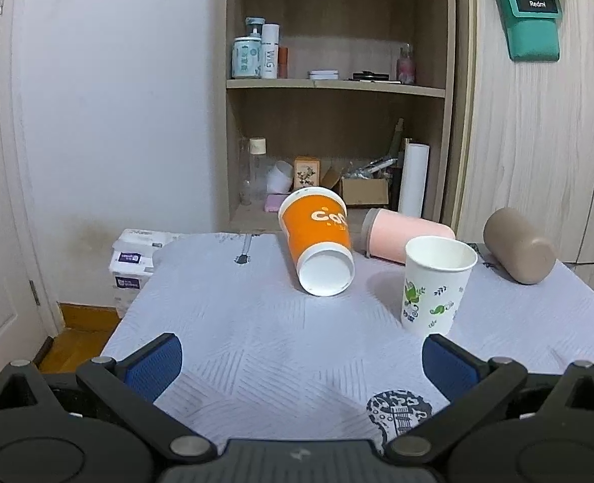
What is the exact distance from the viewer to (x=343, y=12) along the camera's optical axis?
0.914 metres

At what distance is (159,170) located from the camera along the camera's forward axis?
1183mm

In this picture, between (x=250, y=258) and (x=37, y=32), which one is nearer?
(x=250, y=258)

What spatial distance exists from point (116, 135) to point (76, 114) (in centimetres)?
18.4

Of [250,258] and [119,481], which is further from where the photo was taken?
[250,258]

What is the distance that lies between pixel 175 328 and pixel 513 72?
2.573 ft

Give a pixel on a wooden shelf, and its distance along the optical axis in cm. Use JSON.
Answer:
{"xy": [336, 84], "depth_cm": 74.8}

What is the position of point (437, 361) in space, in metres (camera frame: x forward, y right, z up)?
(0.129, 0.052, -0.044)

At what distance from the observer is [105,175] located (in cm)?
119.0

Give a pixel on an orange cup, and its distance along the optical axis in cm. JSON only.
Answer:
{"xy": [319, 241], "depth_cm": 40.5}

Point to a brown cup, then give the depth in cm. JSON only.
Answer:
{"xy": [520, 253], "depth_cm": 42.5}

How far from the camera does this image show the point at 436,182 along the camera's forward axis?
0.834 meters

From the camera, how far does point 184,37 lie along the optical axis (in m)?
1.012

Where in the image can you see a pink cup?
(404, 236)

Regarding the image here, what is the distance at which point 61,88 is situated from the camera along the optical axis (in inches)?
41.68

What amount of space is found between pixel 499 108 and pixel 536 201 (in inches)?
9.55

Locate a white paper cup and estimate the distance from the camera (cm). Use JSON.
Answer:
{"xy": [437, 285], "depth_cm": 31.7}

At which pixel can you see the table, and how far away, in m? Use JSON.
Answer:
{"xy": [273, 342], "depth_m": 0.339}

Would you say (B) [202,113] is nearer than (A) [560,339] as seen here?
No

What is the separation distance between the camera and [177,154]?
1.160 meters

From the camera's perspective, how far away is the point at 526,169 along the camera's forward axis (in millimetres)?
726

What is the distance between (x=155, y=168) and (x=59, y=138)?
408 millimetres

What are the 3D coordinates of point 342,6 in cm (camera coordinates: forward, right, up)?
(90.6, 12.7, 66.0)
